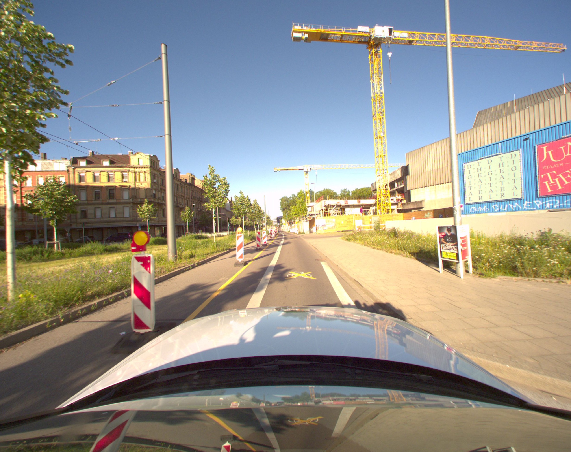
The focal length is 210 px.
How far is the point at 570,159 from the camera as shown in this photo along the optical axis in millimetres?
16465

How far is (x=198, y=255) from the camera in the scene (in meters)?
10.6

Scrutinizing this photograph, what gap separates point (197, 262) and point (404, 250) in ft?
29.0

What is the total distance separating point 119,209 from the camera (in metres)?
47.2

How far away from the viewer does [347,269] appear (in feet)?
22.7

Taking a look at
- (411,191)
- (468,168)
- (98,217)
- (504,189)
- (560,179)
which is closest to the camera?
(560,179)

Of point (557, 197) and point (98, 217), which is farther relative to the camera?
point (98, 217)

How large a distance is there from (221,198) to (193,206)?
64.3 metres

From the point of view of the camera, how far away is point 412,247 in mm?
8904

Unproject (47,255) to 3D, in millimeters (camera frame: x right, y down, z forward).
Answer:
(-15548, 1964, 13711)

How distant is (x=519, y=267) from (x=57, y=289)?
33.2 feet

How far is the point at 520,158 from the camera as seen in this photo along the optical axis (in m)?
19.0

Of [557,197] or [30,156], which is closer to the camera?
[30,156]

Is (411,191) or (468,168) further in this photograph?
(411,191)

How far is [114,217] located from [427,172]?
227ft

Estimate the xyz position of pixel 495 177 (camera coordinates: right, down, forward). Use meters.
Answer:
(19.93, -4.46, 20.62)

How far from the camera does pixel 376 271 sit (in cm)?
648

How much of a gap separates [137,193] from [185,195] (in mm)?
19486

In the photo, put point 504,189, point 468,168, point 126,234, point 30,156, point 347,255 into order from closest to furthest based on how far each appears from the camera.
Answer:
point 30,156, point 347,255, point 504,189, point 468,168, point 126,234

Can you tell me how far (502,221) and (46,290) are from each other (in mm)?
14441

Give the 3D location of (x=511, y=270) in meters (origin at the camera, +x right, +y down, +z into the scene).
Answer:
(5.51, 1.12, 5.31)

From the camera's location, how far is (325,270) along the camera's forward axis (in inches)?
299

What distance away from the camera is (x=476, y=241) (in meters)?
7.72
